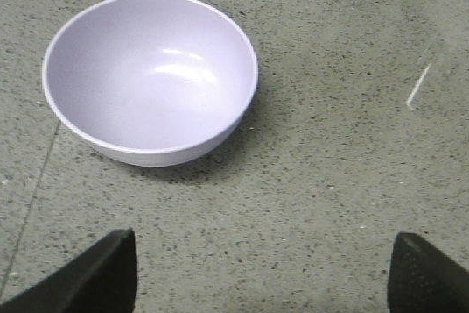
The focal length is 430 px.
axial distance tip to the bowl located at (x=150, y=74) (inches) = 8.9
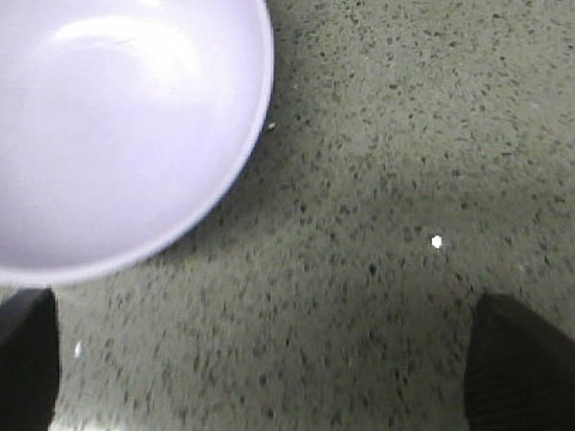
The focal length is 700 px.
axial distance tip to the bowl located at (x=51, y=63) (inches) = 6.3
